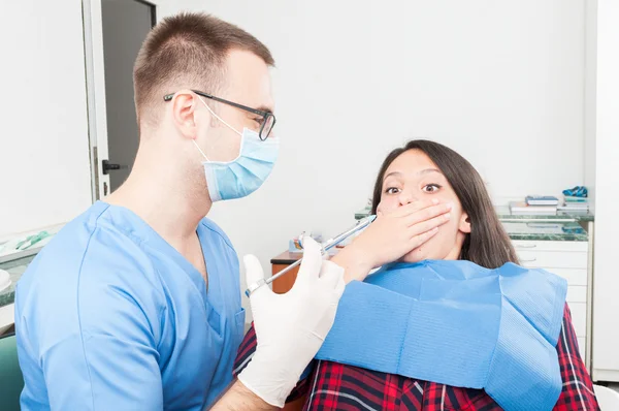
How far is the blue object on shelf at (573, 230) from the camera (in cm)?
299.6
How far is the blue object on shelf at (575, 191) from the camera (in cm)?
335.2
